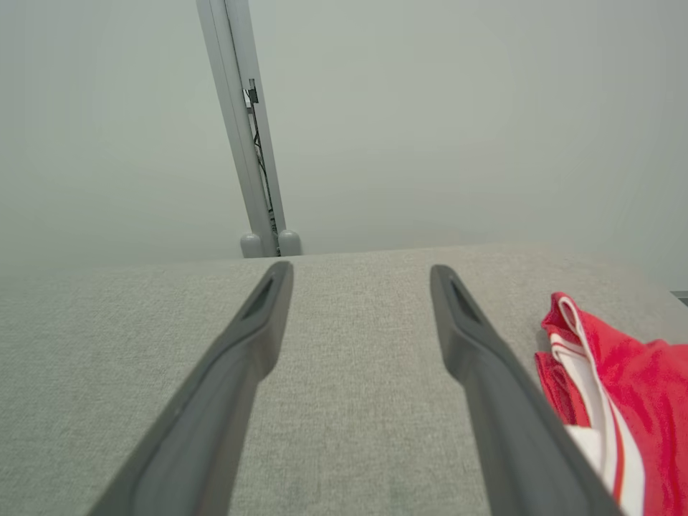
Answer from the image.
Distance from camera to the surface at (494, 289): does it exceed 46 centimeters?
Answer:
no
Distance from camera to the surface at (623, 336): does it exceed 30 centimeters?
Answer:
no
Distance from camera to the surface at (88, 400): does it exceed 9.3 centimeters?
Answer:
yes
